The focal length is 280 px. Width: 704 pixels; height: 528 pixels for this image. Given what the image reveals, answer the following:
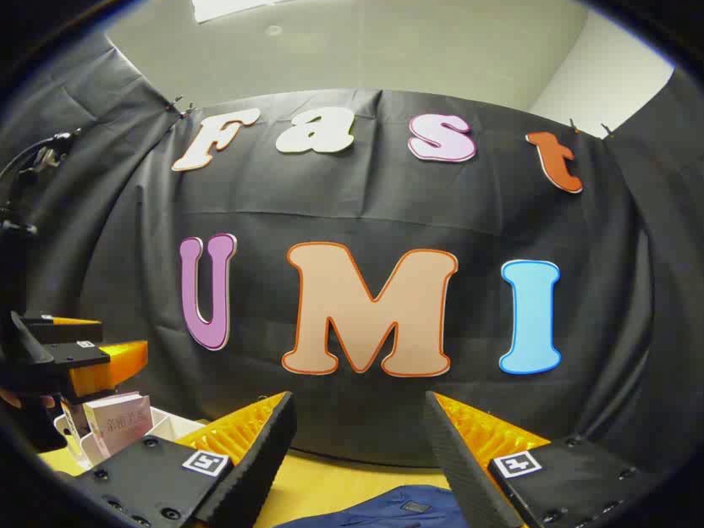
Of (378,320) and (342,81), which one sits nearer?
(378,320)

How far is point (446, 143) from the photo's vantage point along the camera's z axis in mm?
631

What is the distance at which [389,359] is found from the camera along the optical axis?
1.699 feet

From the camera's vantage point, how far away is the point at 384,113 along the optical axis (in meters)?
0.70

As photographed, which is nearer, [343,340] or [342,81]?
[343,340]

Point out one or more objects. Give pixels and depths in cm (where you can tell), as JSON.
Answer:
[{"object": "pale pink book", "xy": [119, 422]}, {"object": "yellow table", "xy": [322, 481], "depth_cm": 40.9}, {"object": "white bookshelf", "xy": [162, 425], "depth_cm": 31.6}]

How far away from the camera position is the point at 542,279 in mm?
503

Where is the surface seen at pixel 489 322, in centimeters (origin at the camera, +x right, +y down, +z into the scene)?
(29.2, 13.9, 50.9)

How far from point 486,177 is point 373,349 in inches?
20.88

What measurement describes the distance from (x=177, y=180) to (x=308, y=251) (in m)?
0.62

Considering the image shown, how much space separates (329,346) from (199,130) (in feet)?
3.29

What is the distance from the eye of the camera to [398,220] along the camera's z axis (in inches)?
22.68

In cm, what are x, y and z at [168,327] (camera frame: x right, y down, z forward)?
(-53.9, 19.8, 64.0)

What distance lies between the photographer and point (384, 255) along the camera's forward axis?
56.0 cm

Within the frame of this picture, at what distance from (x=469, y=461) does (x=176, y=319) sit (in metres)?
0.80

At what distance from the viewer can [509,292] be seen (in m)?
0.51

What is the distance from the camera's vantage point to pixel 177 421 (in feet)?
1.13

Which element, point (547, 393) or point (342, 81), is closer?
point (547, 393)
